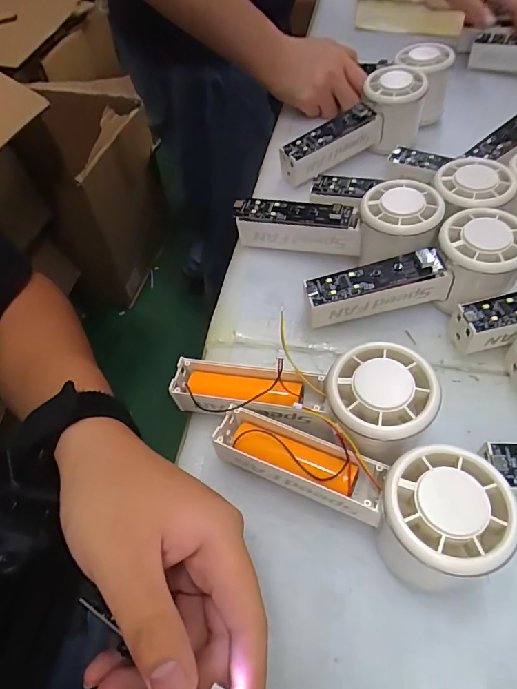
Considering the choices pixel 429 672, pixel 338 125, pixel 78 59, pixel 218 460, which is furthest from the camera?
pixel 78 59

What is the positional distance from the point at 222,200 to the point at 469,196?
1.550ft

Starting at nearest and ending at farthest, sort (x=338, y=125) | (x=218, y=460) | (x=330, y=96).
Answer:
(x=218, y=460), (x=338, y=125), (x=330, y=96)

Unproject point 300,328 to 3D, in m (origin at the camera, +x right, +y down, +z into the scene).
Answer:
(0.031, -0.012, 0.324)

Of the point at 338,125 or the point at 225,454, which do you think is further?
the point at 338,125

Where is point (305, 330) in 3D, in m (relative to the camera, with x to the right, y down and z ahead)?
(0.034, -0.010, 0.323)

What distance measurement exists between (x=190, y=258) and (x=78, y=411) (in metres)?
1.058

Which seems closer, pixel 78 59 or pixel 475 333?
pixel 475 333

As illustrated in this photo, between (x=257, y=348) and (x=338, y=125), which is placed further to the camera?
(x=338, y=125)

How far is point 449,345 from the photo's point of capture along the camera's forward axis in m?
0.314

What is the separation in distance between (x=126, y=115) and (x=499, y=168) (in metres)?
0.975

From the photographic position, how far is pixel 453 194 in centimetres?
32.0

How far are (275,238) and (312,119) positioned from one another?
0.216m

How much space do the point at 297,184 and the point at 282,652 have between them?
36.3 cm

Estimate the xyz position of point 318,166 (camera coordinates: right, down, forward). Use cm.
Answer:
(5.6, -16.7, 41.0)

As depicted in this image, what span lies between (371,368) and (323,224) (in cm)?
14.1

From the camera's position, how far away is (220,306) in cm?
34.4

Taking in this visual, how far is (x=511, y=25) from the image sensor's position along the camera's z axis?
524mm

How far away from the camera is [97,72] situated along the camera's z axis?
4.421ft

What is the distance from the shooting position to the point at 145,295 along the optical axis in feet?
4.303

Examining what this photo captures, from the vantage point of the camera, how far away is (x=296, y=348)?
32.0cm

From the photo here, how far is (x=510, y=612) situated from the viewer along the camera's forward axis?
0.733ft

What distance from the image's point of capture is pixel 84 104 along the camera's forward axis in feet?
3.813
